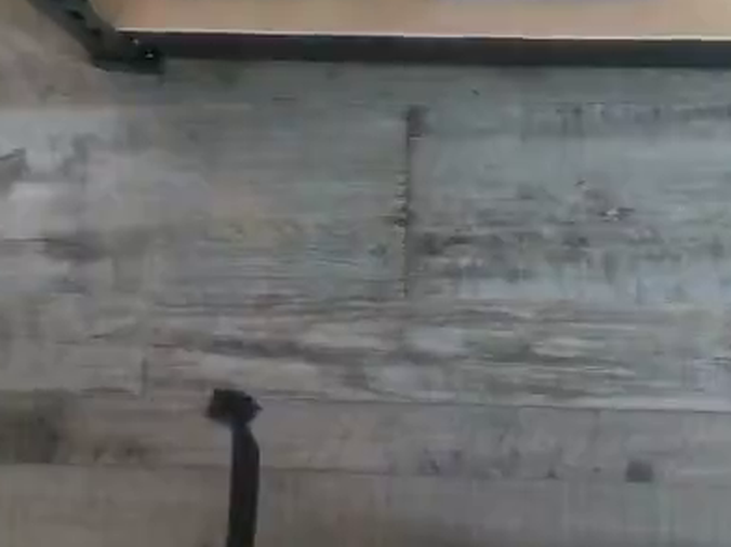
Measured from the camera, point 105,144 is 78.2 cm away.
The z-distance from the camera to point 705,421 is 73.3 cm.
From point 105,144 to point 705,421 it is 44.7 cm.
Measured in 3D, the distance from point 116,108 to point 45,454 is 24.4 cm.
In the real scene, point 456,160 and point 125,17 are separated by 23.5 cm, point to point.
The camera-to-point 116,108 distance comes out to 78.3 cm.
